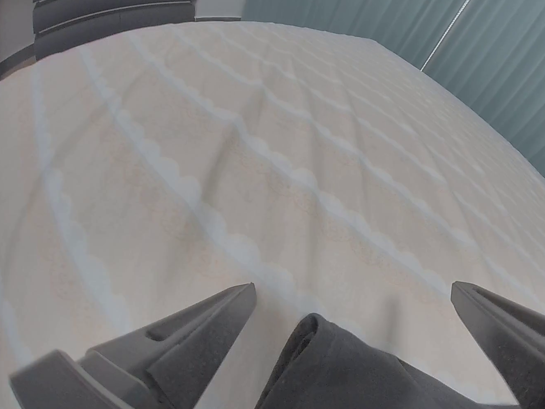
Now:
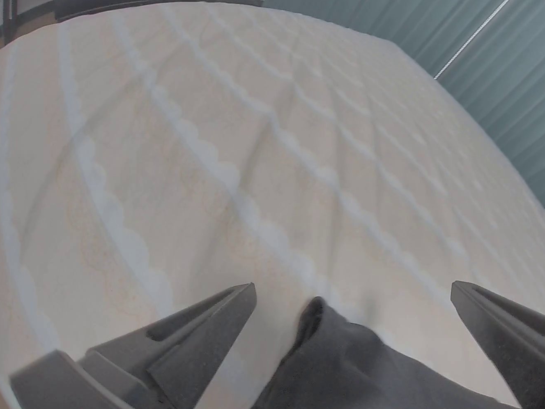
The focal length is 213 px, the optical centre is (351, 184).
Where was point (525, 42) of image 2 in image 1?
[505, 20]
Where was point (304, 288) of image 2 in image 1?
[282, 305]
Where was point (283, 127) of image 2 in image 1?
[252, 133]
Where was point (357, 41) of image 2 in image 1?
[333, 42]
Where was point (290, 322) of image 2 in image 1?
[267, 346]
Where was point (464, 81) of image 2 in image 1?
[450, 68]
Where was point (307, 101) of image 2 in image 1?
[279, 104]
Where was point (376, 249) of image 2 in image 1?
[367, 252]
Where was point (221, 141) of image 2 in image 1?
[184, 155]
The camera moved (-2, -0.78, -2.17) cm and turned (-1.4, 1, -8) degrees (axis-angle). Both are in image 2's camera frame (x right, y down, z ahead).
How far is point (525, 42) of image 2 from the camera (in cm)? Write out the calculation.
In image 1: (505, 20)
Lens distortion: too large to triangulate
Estimated depth ≈ 91.3 cm
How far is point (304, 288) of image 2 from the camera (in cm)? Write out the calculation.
In image 1: (282, 305)
Lens distortion: too large to triangulate
Estimated depth ≈ 13.2 cm
